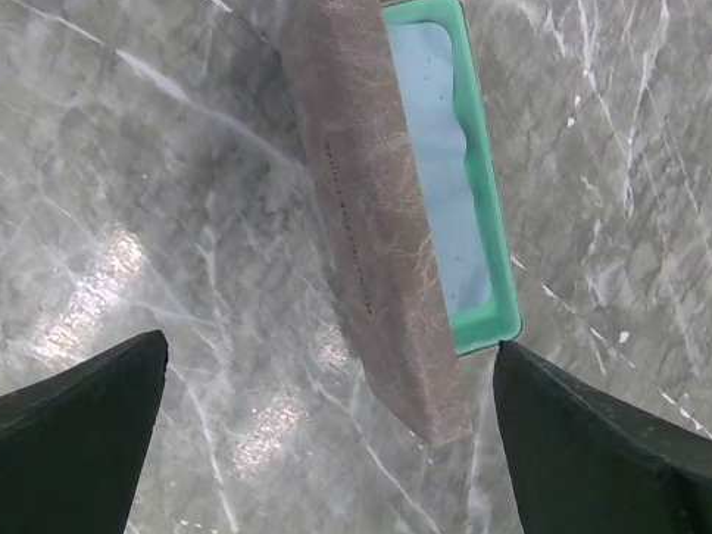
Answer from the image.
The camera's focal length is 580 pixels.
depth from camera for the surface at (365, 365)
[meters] Approx. 0.264 metres.
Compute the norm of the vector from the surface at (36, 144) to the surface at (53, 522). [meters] Approx. 0.183 metres.
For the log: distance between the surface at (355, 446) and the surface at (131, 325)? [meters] Approx. 0.124 metres.
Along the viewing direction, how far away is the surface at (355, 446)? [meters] Approx. 0.291 metres.
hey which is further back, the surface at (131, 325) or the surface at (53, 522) The surface at (131, 325).
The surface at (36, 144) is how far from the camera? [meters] Approx. 0.230 metres.
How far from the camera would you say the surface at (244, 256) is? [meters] Approx. 0.259 metres.
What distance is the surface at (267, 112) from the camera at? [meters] Approx. 0.249 metres.
